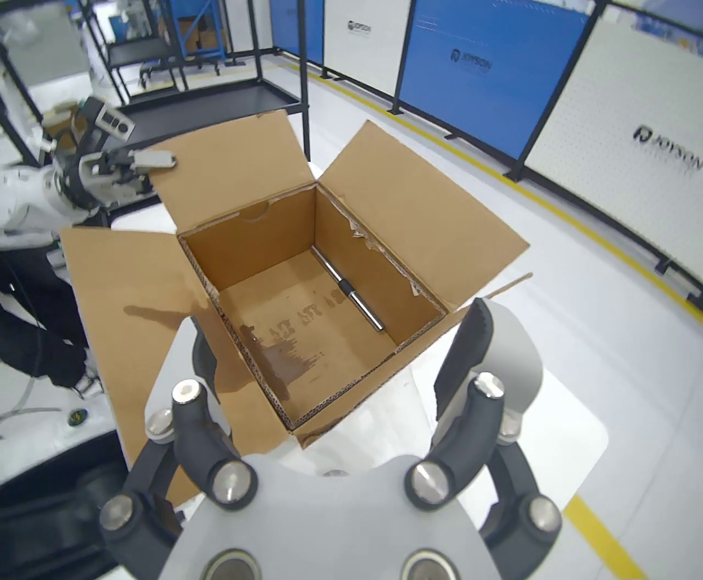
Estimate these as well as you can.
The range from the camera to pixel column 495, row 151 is 209.9 centimetres.
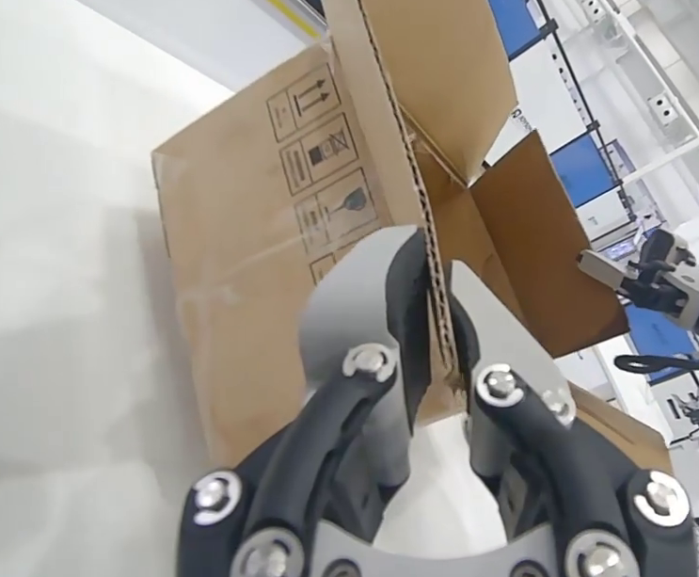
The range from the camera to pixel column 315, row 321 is 10.3 centimetres.
